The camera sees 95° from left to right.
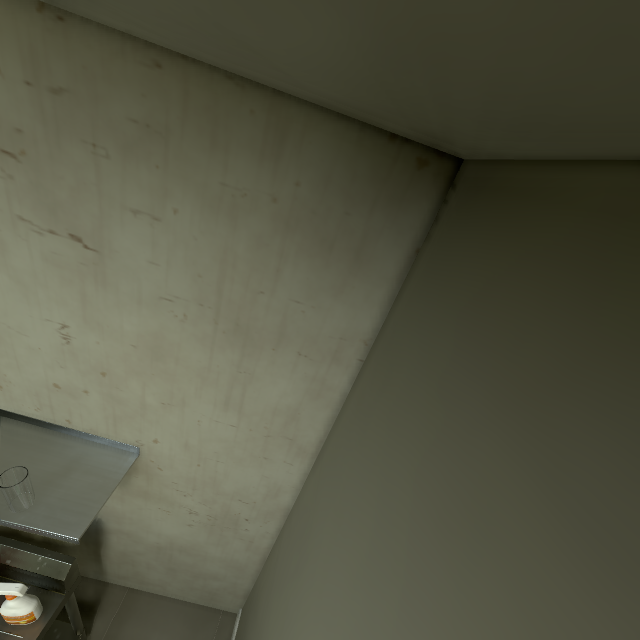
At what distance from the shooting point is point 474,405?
32.8cm

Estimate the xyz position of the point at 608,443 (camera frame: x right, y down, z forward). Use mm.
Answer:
(188, 80, 191)

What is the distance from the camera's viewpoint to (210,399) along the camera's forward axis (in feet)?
3.196

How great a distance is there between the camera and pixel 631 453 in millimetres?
177

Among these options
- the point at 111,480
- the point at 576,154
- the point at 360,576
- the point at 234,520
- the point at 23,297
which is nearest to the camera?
the point at 576,154

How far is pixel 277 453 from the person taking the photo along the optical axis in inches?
42.41

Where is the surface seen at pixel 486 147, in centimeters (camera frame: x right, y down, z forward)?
(22.4, -23.2, 39.3)

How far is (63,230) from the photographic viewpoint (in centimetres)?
73.4

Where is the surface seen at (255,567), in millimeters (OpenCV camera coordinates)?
(-341, 1307, 1544)

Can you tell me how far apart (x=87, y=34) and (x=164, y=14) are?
407 millimetres

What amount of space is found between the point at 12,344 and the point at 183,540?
1.200 metres

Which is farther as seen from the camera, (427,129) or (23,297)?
(23,297)

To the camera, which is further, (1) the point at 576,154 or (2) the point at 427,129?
(2) the point at 427,129

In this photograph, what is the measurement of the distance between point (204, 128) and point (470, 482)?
74.5 centimetres

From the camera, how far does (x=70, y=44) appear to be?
0.553 metres

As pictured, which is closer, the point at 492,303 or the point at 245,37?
the point at 245,37

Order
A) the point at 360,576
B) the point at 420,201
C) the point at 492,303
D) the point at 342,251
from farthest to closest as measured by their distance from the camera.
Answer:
1. the point at 342,251
2. the point at 420,201
3. the point at 360,576
4. the point at 492,303

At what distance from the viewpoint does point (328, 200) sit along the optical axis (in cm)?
64.4

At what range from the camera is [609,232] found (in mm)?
235

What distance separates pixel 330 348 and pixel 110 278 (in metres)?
0.626

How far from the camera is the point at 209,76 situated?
55.7 cm

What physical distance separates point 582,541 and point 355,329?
24.51 inches

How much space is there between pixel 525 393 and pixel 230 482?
1232 mm
